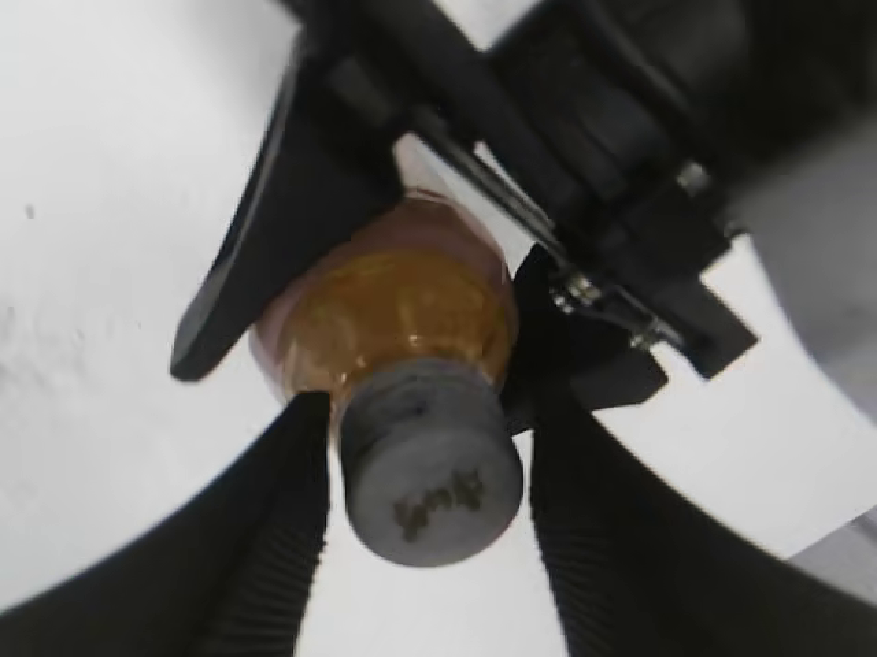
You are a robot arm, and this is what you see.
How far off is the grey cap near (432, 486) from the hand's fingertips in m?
0.018 metres.
